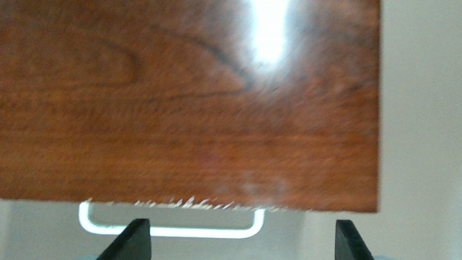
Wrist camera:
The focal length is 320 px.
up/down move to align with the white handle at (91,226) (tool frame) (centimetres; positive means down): 10.8
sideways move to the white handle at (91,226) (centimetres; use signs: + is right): -22.1
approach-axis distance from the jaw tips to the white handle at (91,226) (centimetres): 24.8
